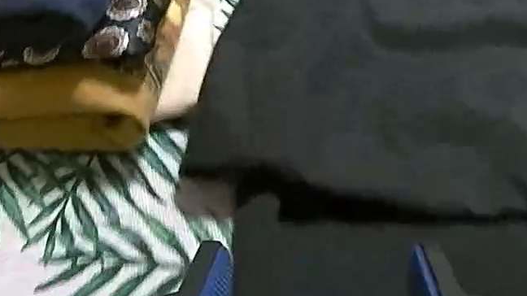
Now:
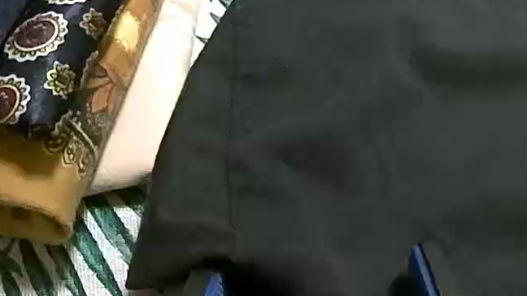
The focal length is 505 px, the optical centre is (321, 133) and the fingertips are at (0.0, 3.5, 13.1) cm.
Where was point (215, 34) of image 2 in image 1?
[228, 23]
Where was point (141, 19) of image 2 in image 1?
[182, 6]
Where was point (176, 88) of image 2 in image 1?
[206, 53]
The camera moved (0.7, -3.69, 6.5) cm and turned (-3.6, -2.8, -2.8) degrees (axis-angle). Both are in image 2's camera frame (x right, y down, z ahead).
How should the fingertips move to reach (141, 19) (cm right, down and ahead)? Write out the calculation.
In image 1: (182, 6)
Lens distortion: large, but it has little effect on this depth
With the camera's turn undone = (182, 6) rotated by (3.6, 2.8, 2.8) degrees = (213, -33)
Disparity in x = 213 - 141 = 72 px
Pixels from centre = 213 - 321 = -108 px
Depth = (focal length * move right - pixels from centre * move ahead) / disparity = (505 * 0.7 - (-108) * 6.5) / 72 = (353.5 - (-702)) / 72 = 1055.5 / 72 = 14.7 cm
Right of the camera ~ -5.6 cm
Down from the camera ~ -3.6 cm
From the fingertips = (right, down, depth) - fingertips = (-5.6, -3.6, 14.7) - (0.0, 3.5, 13.1) = (-5.6, -7.1, 1.6) cm
Between the fingers? no
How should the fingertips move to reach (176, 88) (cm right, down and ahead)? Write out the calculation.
In image 1: (206, 53)
Lens distortion: small
With the camera's turn undone = (206, 53) rotated by (3.6, 2.8, 2.8) degrees = (235, 16)
Disparity in y = 16 - 88 = -72 px
Pixels from centre = 16 - 133 = -117 px
Depth = (focal length * move down - pixels from centre * move ahead) / disparity = (505 * (-3.69) - (-117) * 6.5) / (-72) = (-1863.45 - (-760.5)) / (-72) = -1102.95 / (-72) = 15.3 cm
Right of the camera ~ -4.6 cm
Down from the camera ~ -1.4 cm
From the fingertips = (right, down, depth) - fingertips = (-4.6, -1.4, 15.3) - (0.0, 3.5, 13.1) = (-4.6, -4.9, 2.2) cm
Between the fingers? no
